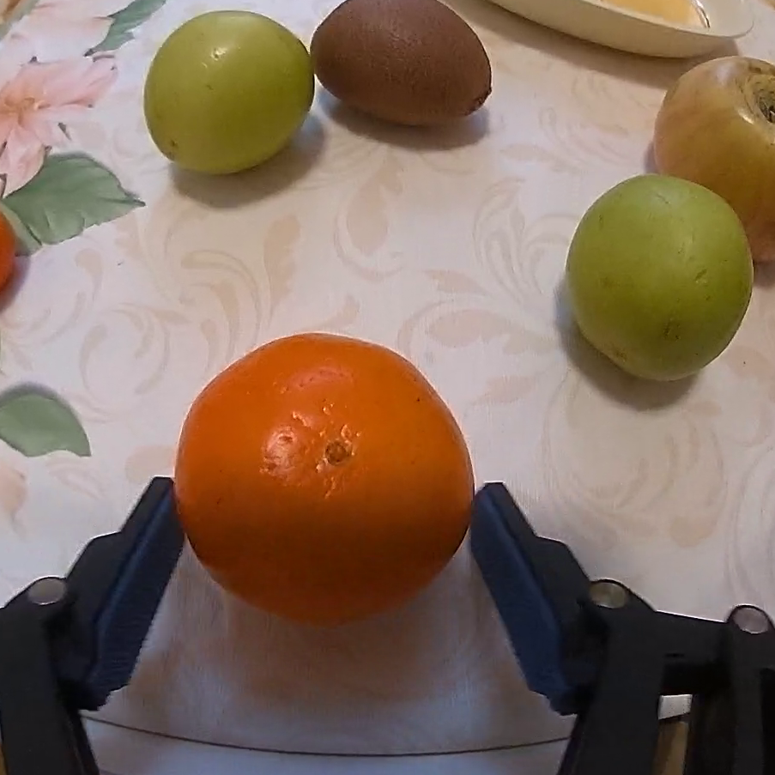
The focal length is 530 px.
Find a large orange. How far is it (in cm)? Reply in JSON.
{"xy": [324, 473], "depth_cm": 8.5}
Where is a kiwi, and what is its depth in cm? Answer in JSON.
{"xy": [402, 55], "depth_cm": 14.9}
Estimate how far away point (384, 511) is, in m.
0.09
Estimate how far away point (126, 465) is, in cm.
13.4
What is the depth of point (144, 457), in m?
0.14
